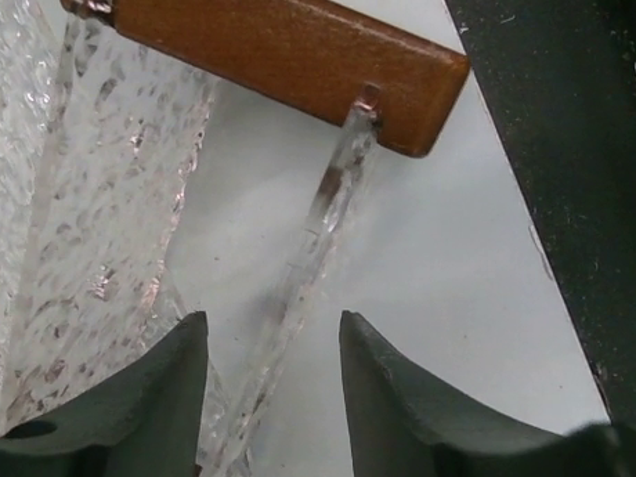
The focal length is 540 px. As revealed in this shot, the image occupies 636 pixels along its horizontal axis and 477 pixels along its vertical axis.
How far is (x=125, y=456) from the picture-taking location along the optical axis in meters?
0.07

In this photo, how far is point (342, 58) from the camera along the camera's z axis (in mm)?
95

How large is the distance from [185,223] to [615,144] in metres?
0.14

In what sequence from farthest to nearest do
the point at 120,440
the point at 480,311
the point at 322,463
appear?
the point at 322,463 → the point at 480,311 → the point at 120,440

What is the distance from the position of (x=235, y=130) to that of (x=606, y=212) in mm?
114

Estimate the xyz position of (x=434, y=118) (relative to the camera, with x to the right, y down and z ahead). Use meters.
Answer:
(0.020, -0.021, 0.094)

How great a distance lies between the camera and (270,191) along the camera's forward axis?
17.7 cm

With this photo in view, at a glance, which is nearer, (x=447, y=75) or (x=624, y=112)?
(x=447, y=75)

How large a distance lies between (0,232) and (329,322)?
141 mm

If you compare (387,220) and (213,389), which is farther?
(213,389)

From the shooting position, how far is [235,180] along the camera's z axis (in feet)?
0.59

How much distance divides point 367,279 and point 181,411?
9.0 centimetres

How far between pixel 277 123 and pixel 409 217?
51mm

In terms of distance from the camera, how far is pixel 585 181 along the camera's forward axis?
15.8cm

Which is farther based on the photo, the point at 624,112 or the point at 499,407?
the point at 499,407

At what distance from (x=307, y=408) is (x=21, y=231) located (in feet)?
0.44

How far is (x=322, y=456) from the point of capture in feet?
0.67

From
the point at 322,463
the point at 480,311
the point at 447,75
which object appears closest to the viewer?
the point at 447,75

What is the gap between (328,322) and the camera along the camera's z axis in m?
0.19

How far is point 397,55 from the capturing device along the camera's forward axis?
92 millimetres

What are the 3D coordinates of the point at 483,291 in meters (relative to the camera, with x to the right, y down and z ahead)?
(0.051, 0.016, 0.170)

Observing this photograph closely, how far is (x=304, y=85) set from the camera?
0.10 meters

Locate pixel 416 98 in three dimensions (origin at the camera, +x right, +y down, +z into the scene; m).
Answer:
(0.017, -0.024, 0.094)
